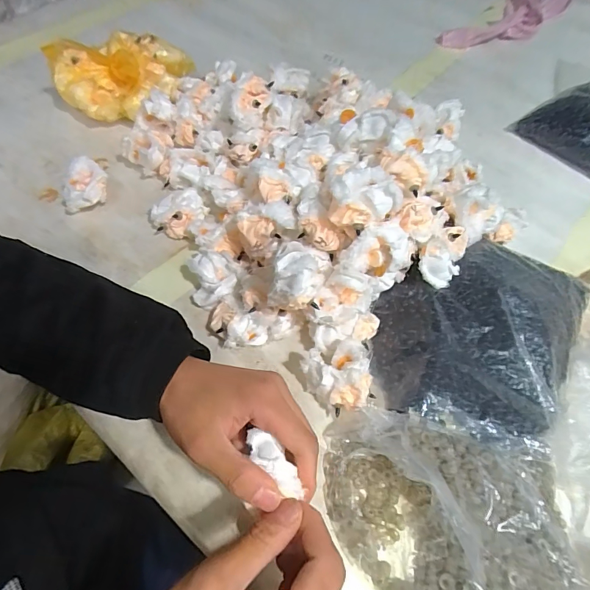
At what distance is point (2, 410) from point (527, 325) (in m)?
0.973

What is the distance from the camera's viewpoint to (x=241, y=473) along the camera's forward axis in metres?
0.244

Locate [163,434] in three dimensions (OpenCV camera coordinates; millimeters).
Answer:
(-109, 116, 325)

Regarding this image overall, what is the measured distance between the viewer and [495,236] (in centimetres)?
44.4

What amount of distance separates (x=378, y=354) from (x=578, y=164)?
1.291 ft

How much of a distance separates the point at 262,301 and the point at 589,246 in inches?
15.69

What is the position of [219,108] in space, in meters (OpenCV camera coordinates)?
(-0.095, -0.234, 0.477)

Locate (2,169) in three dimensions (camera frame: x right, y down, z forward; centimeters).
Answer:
(-33.7, -14.4, 44.1)

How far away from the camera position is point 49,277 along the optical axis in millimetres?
321

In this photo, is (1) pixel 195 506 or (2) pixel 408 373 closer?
(1) pixel 195 506

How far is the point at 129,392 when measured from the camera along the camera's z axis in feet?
0.972

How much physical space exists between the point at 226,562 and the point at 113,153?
449 millimetres

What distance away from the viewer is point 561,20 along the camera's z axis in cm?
64.7

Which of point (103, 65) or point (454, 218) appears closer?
point (454, 218)

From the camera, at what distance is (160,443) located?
321mm

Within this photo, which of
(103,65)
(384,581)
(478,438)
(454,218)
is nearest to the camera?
(384,581)

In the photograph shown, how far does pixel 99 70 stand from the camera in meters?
0.454

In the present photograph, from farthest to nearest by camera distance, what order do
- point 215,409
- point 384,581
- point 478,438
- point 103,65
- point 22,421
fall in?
1. point 22,421
2. point 103,65
3. point 478,438
4. point 384,581
5. point 215,409

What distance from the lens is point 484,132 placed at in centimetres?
53.9

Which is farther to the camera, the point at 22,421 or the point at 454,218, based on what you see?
the point at 22,421

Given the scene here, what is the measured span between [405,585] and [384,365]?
164 mm

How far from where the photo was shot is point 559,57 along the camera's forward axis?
0.624m

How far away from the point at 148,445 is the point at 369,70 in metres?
0.616
